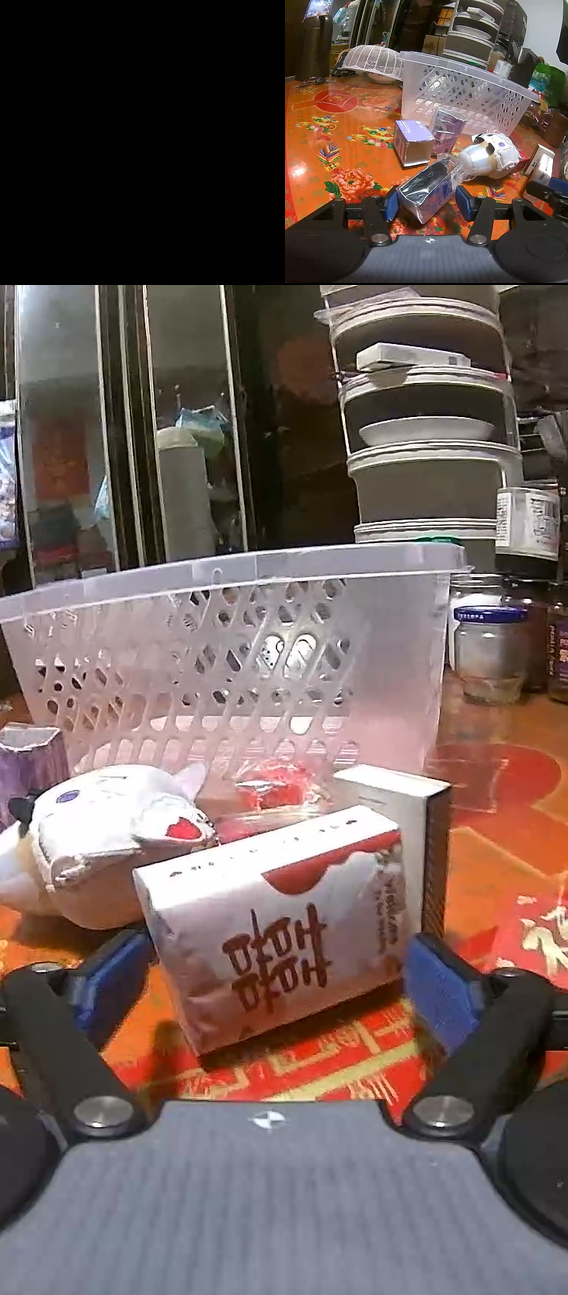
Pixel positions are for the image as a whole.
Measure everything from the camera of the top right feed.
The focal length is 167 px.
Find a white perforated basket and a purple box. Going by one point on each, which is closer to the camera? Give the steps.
White perforated basket: at (464, 95), depth ≈ 26.8 cm
Purple box: at (412, 144), depth ≈ 18.9 cm
Depths: 18.9 < 26.8
Closer: purple box
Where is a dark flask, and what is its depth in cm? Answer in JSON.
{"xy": [315, 46], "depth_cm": 39.2}
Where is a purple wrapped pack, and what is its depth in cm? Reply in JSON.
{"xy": [448, 129], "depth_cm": 21.6}
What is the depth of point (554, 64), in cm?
91.6
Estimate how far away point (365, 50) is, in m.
0.39
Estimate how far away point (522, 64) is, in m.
0.52
